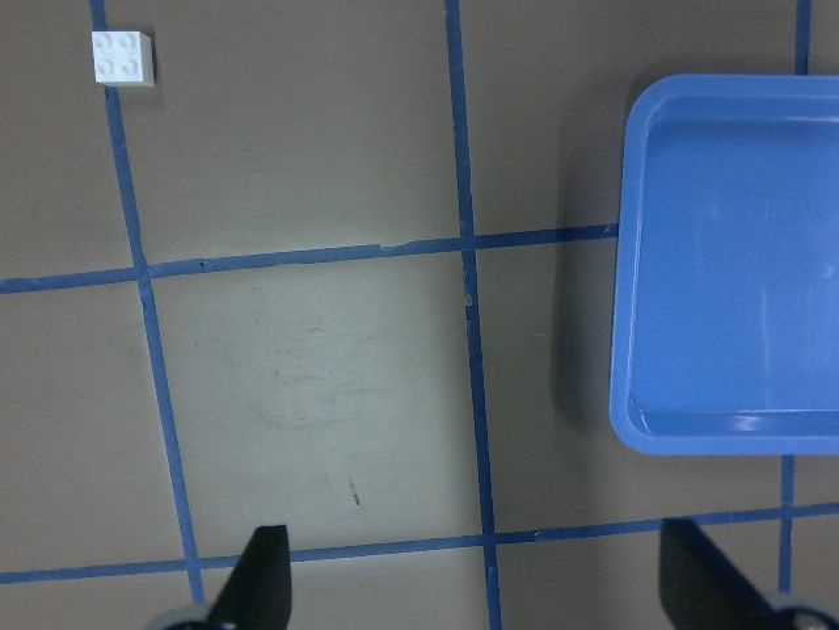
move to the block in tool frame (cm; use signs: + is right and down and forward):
(-21, -20, 26)
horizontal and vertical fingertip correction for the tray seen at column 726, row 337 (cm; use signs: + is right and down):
(21, -1)
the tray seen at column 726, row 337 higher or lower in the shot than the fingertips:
higher
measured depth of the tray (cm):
46
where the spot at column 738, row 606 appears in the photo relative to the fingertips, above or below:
below
